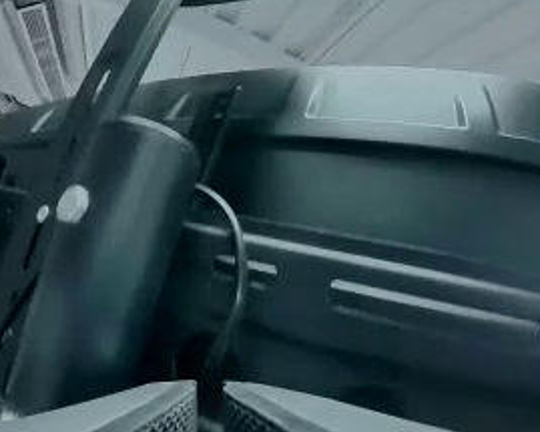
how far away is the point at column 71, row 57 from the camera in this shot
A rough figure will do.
2.0 m
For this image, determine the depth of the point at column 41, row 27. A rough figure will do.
1.4 m
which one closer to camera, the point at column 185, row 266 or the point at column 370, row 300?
the point at column 370, row 300
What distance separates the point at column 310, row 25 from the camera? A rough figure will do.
1.6 m
